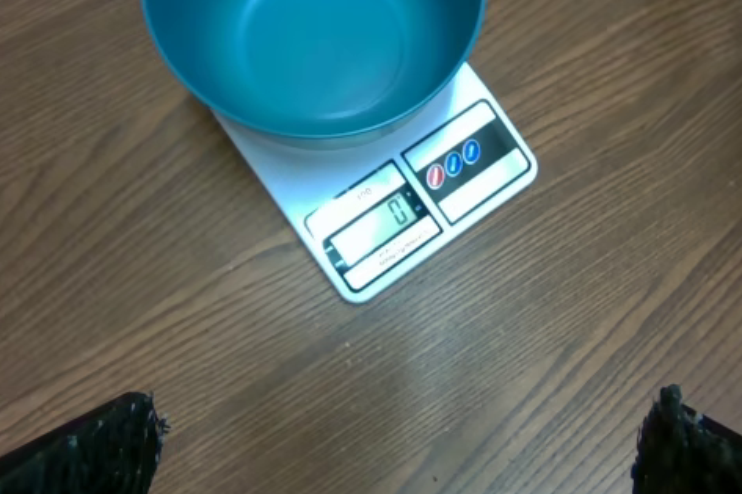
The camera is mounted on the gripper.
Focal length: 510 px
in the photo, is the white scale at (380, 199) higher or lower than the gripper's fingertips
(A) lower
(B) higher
(B) higher

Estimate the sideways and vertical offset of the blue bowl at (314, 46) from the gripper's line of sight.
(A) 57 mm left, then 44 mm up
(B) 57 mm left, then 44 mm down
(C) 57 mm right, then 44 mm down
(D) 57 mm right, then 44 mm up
(A) 57 mm left, then 44 mm up

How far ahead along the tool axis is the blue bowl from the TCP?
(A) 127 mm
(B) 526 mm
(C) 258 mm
(C) 258 mm

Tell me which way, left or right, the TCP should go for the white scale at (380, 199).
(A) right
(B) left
(B) left

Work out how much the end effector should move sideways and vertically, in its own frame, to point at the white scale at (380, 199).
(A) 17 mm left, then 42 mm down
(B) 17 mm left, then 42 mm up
(A) 17 mm left, then 42 mm down

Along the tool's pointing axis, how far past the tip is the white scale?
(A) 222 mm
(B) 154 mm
(A) 222 mm

